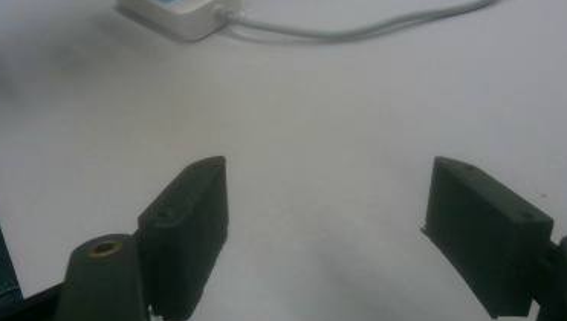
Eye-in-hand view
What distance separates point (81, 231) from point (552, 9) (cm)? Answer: 39.1 centimeters
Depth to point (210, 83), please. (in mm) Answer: 269 millimeters
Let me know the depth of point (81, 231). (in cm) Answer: 20.0 centimeters
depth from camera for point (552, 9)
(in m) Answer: 0.267 meters
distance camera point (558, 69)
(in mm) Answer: 224 millimeters
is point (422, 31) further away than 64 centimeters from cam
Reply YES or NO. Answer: NO
